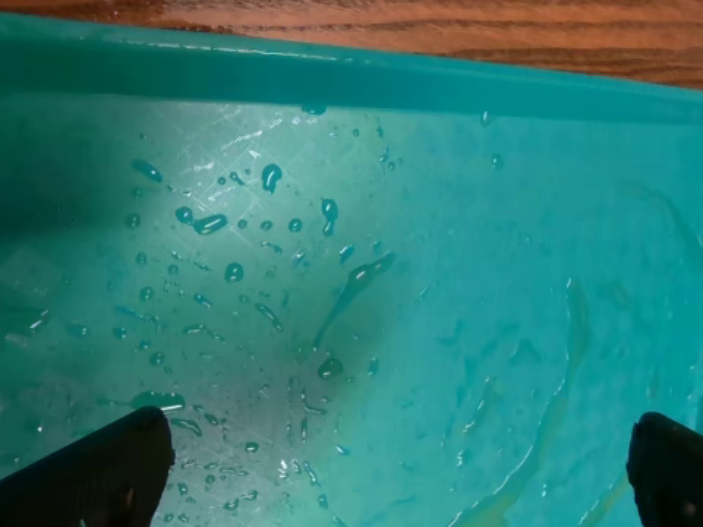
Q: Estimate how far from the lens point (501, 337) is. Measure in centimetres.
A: around 21.0 centimetres
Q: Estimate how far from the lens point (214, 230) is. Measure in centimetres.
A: around 15.6 centimetres
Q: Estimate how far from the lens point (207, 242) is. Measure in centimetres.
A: around 15.6 centimetres
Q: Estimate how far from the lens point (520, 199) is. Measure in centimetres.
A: around 20.2 centimetres
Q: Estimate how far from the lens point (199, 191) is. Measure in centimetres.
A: around 15.2 centimetres
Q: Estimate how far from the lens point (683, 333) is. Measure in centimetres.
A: around 26.6 centimetres
